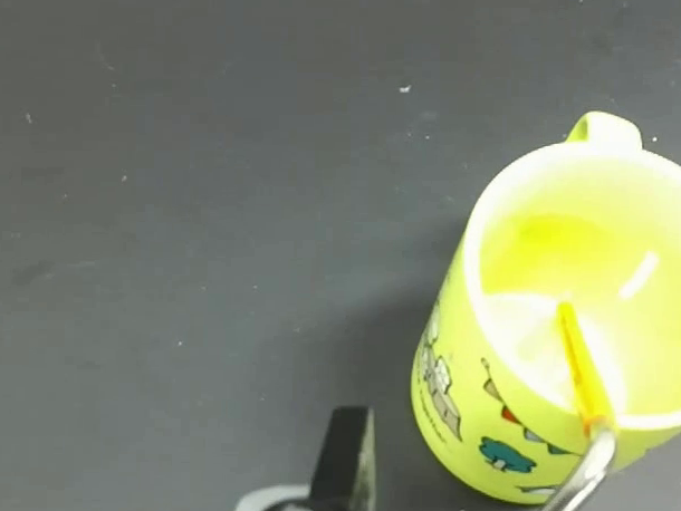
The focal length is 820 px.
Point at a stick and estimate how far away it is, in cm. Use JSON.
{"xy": [582, 373], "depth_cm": 20.7}
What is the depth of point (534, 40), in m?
0.38
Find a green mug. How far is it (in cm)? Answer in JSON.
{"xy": [473, 427], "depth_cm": 24.1}
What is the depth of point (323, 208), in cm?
32.4
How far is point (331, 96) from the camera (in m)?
0.35
